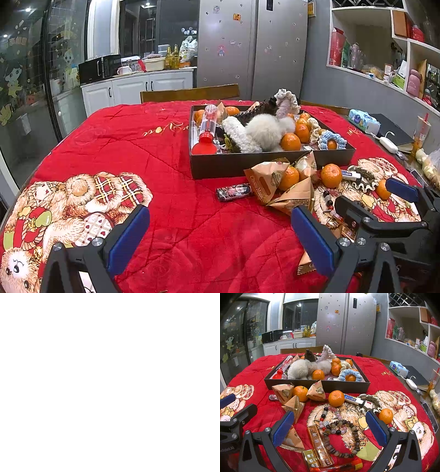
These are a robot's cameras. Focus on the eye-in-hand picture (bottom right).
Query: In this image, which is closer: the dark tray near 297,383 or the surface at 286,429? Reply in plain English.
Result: Of the dark tray near 297,383 and the surface at 286,429, the shallower in depth is the surface at 286,429.
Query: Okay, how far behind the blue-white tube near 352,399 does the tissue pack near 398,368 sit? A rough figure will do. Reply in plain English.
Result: The distance from the camera to the tissue pack near 398,368 exceeds that to the blue-white tube near 352,399 by 21 cm.
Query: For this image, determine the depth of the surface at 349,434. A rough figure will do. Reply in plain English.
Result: The distance between the lens and the surface at 349,434 is 14 cm.
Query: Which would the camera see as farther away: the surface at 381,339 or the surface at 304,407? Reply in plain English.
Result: Checking the surface at 381,339 against the surface at 304,407, the farther from the camera turns out to be the surface at 381,339.
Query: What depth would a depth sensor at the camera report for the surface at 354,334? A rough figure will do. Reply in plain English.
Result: The photo places the surface at 354,334 at a depth of 106 cm.
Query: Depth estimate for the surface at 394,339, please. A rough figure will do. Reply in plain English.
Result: Seen from the camera, the surface at 394,339 lies at a depth of 70 cm.
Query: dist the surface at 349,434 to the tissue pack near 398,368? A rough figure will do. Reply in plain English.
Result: Measured in 3D, the distance from the surface at 349,434 to the tissue pack near 398,368 is 53 cm.
